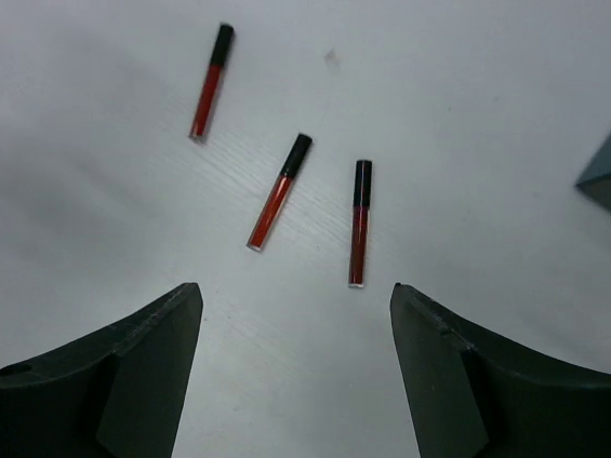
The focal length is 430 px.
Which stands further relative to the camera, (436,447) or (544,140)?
(544,140)

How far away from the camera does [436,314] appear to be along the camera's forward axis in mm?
109

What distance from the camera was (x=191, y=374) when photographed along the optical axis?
348mm

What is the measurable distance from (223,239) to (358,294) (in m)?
0.121

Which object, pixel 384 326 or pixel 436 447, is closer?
pixel 436 447

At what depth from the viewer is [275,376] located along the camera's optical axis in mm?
344

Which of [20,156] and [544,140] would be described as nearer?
[544,140]

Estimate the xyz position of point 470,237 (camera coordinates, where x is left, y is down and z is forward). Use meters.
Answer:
(-0.132, 0.007, 0.344)

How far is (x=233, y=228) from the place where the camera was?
1.171 ft

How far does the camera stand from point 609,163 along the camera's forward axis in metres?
0.312

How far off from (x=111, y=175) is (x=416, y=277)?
27.4cm

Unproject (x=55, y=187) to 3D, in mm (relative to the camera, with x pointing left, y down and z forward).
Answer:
(222, -37, 370)

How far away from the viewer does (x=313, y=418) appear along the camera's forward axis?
0.339m

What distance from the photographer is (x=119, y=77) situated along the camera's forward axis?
375 mm

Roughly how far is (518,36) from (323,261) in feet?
0.811

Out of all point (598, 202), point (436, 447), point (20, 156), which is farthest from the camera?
point (20, 156)

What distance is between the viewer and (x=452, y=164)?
13.79 inches

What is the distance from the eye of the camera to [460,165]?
1.148 ft

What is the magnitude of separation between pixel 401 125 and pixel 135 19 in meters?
0.256

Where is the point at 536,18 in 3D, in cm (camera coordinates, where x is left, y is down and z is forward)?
(-19.2, -17.4, 35.6)

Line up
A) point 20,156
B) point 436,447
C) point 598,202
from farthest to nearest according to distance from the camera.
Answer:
1. point 20,156
2. point 598,202
3. point 436,447

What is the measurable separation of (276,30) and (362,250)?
204 mm

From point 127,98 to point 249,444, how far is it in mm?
313
